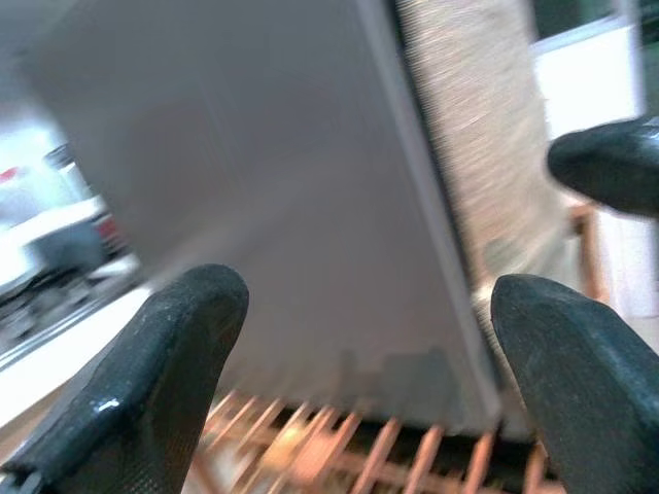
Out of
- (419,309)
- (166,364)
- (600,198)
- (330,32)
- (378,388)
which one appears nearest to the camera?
(166,364)

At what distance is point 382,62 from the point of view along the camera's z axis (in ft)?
0.814

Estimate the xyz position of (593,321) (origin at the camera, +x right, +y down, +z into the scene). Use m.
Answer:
(0.043, 0.012, 0.069)

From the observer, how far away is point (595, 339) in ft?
0.215

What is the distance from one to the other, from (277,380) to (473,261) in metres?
0.292

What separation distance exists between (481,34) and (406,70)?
86 mm

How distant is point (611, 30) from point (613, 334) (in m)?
1.156

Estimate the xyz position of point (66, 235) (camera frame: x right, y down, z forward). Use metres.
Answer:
(-0.541, -0.026, 0.847)

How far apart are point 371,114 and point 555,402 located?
22.2cm

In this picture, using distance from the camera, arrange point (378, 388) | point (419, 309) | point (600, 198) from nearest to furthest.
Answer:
point (600, 198)
point (419, 309)
point (378, 388)

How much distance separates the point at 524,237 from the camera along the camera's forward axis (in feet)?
1.126

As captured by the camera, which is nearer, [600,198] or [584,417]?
[584,417]

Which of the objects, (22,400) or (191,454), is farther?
(22,400)

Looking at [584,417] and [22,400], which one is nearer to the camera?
[584,417]

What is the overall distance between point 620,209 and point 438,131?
15.3cm

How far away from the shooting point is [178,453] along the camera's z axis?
2.69 inches

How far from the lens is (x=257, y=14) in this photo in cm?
27.1

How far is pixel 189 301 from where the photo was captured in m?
0.075

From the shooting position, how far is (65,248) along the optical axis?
2.798ft

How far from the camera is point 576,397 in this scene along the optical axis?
69 mm

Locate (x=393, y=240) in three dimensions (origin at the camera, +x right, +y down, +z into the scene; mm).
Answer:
(44, -6, 305)

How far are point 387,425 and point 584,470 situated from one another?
37.2 centimetres

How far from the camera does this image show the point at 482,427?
1.173ft
